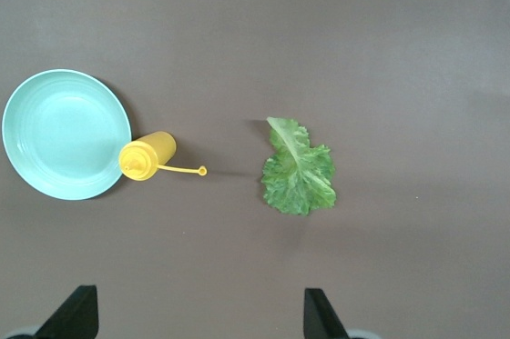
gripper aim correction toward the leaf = 12 centimeters to the right, 1 centimeter up.
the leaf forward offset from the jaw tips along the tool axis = 38 centimeters.
